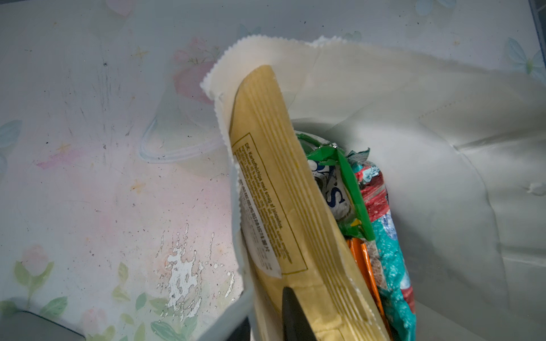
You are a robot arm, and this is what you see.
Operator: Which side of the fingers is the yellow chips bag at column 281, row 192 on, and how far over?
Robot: right 0.3 in
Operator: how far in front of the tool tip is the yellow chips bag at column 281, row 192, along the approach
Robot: 0.9 in
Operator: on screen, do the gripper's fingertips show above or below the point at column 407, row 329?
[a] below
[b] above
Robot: b
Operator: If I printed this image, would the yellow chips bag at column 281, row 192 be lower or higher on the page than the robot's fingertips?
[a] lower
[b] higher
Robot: b
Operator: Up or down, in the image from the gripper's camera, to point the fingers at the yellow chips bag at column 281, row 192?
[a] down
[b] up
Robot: b
